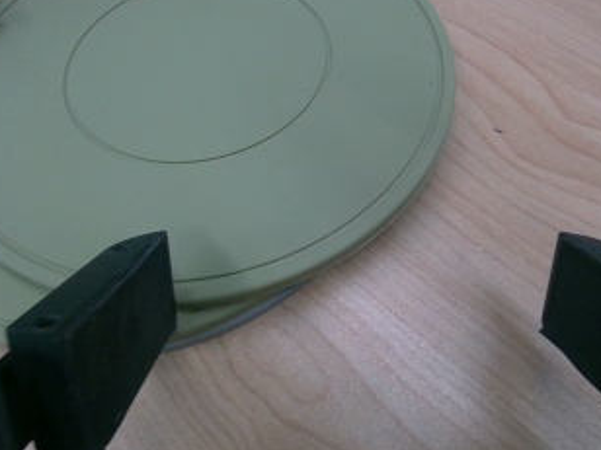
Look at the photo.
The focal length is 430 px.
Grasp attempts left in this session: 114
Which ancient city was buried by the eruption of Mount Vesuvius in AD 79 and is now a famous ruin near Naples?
Pompeii
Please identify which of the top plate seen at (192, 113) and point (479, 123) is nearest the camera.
The top plate seen at (192, 113)
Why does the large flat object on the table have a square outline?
It doesn't; its outline is round.
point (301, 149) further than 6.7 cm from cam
Yes
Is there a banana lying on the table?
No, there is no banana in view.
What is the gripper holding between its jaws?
Nothing
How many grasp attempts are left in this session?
114 grasp attempts
